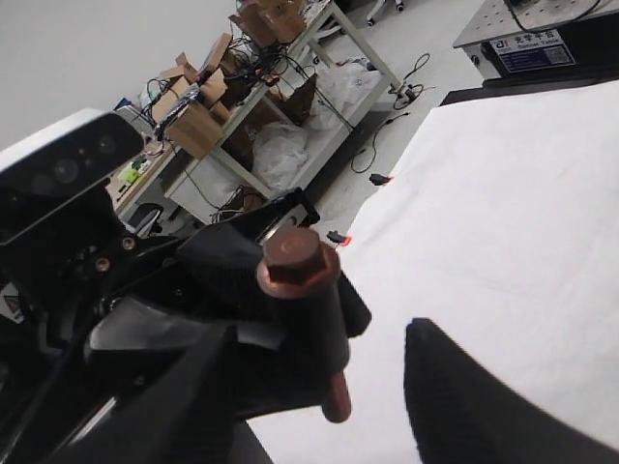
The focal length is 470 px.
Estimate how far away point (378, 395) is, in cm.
51.9
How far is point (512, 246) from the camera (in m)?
0.52
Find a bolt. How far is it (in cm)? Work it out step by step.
Location: (293, 251)
Edge pixels: (266, 263), (322, 250)
Span in pixels = √((322 − 266)² + (263 − 250)²) = 57 px
True span ≈ 1.4 cm
Distance = focal length × true span ÷ span in pixels = 470 × 1.4 ÷ 57 = 11.5 cm
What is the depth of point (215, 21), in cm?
365.5
